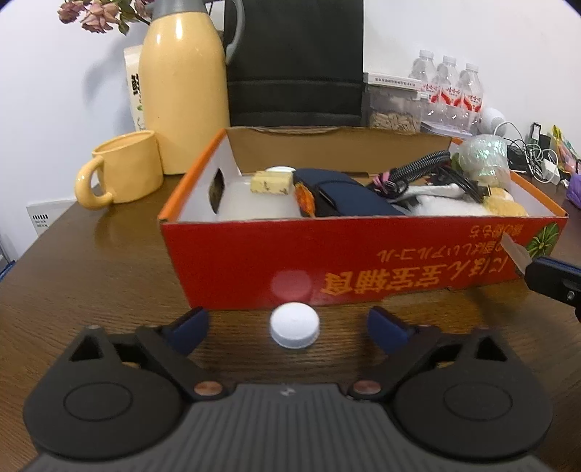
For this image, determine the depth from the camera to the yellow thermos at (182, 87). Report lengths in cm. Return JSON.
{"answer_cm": 30.8}

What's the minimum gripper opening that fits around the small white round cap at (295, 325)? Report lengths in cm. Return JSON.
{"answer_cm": 3.0}

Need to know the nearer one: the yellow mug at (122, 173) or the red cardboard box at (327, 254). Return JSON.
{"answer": "red cardboard box"}

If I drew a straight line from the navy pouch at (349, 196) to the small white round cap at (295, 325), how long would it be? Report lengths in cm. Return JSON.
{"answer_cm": 11.2}

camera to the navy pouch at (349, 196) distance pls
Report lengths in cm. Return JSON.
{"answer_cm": 21.1}

